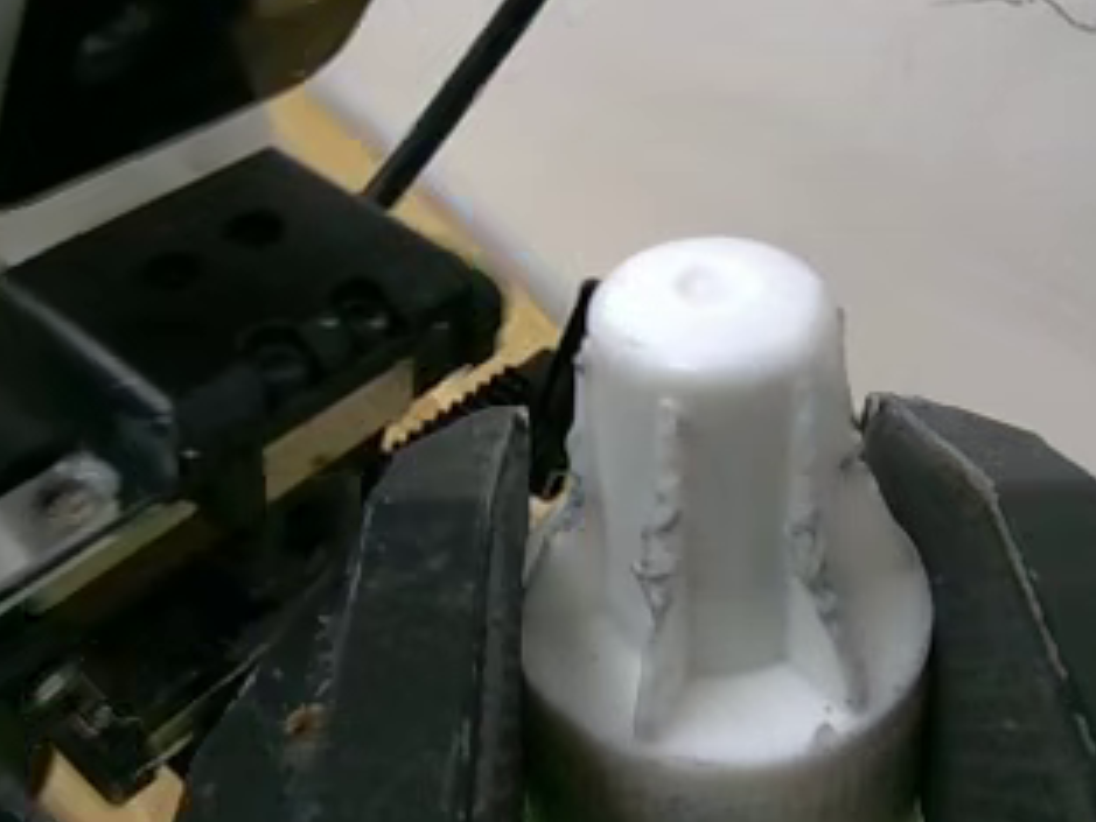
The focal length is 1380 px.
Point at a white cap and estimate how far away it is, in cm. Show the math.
Location: (730, 585)
Opposite edges: (530, 584), (928, 612)
Size in pixels = sqrt((928 - 530)^2 + (612 - 584)^2) = 399 px
Physical size ≈ 2.4 cm
Depth = focal length * physical size / size in pixels = 1380 * 2.4 / 399 = 8.3 cm
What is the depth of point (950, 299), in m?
0.310
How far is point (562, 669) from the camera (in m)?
0.080
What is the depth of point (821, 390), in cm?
7.6
